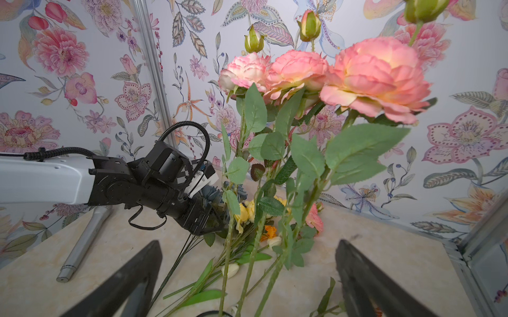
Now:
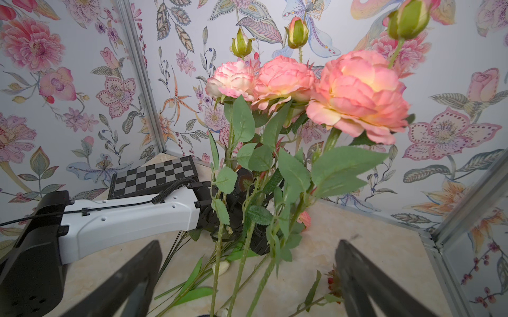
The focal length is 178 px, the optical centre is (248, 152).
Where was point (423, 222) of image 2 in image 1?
[447, 231]
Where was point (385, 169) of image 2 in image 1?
[402, 173]
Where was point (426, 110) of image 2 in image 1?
[447, 110]
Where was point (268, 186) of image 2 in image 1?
[280, 176]
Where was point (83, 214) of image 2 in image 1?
moved
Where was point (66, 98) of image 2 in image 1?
[88, 101]
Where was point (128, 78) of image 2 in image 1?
[144, 83]
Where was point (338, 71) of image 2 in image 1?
[352, 52]
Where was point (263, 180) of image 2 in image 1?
[275, 170]
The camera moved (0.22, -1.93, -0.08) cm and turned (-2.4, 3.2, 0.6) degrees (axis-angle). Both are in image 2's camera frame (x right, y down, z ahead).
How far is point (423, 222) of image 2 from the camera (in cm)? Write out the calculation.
Same point in image 1: (447, 231)
Lens distortion: small
Without the rotation = (447, 231) rotated by (2.4, -3.2, -0.6) degrees = (424, 216)
Parallax in y = 216 - 222 = -6 px, too small to triangulate
Depth by eye ≈ 60.3 cm
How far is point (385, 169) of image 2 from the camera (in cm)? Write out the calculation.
Same point in image 1: (402, 173)
Lens distortion: small
Without the rotation = (402, 173) rotated by (2.4, -3.2, -0.6) degrees = (385, 163)
Parallax in y = 163 - 169 = -6 px, too small to triangulate
Depth by eye ≈ 57.2 cm
